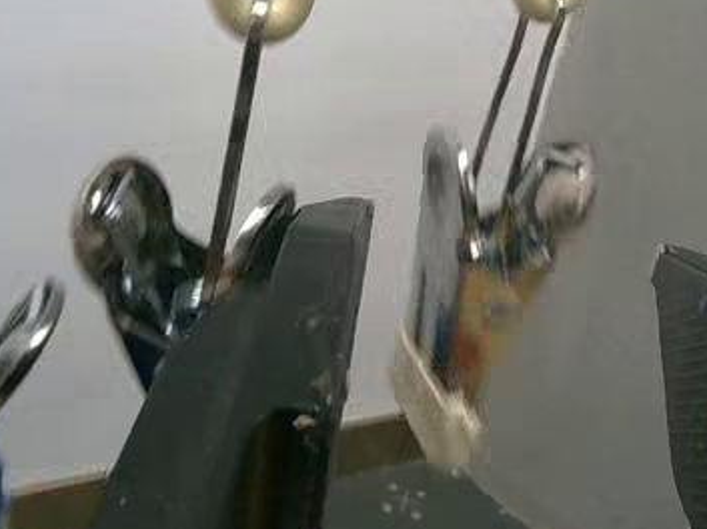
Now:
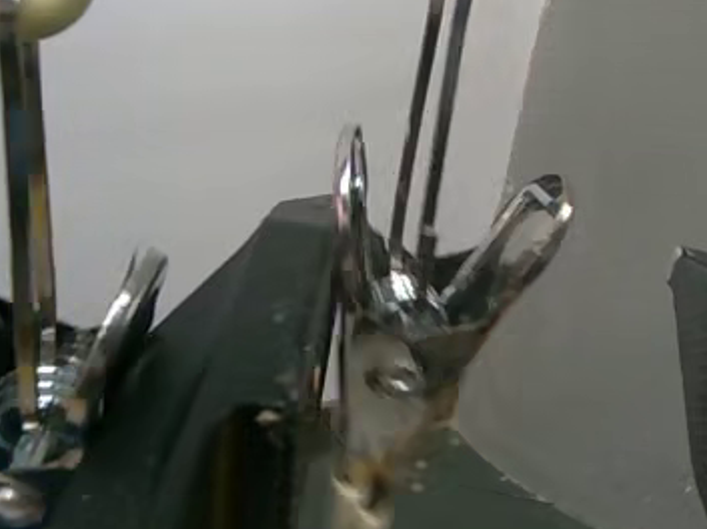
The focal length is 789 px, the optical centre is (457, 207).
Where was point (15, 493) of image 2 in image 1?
on the gripper
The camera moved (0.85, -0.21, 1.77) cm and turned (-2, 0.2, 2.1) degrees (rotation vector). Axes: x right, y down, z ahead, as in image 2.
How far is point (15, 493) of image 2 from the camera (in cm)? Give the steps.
In image 1: it moves with the camera, so can't triangulate
Depth ≈ 6.5 cm
